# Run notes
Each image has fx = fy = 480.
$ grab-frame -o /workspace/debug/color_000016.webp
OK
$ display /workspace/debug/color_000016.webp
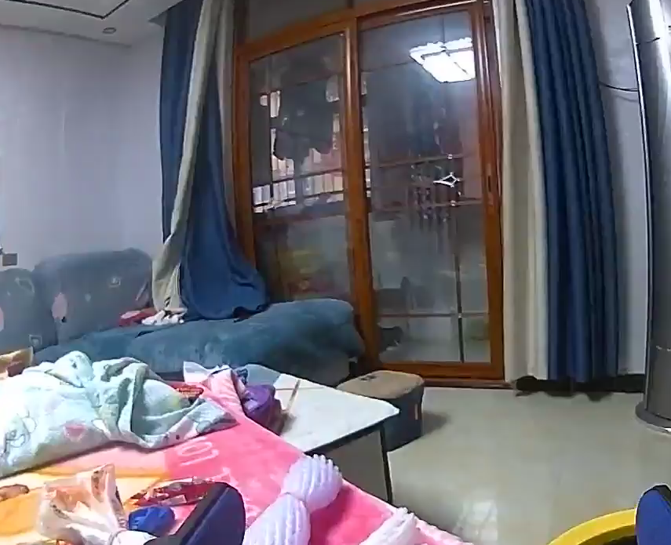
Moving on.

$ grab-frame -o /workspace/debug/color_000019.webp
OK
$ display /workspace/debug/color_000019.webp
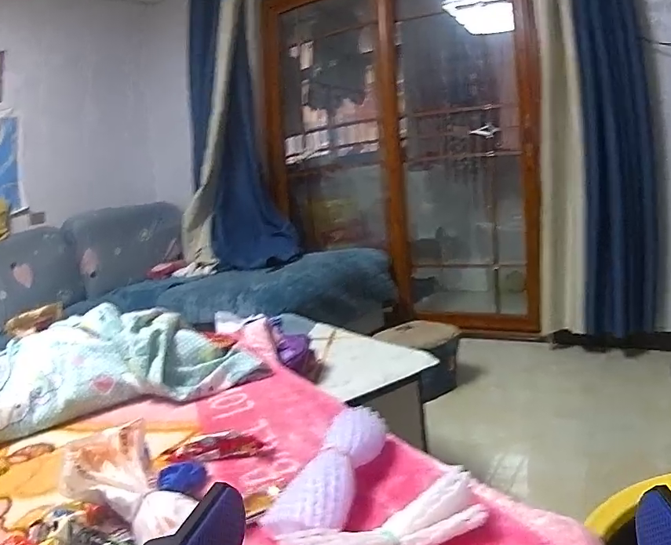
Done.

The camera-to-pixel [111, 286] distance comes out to 2.79 m.
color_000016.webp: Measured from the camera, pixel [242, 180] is 3.10 m away.
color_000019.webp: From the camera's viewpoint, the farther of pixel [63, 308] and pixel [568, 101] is pixel [63, 308].
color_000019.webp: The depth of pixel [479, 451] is 1.35 m.
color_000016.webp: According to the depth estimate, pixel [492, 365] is 2.37 m from the camera.
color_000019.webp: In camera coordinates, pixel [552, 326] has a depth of 2.07 m.
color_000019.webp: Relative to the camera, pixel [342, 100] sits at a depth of 2.82 m.
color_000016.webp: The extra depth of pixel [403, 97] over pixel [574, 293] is 0.74 m.
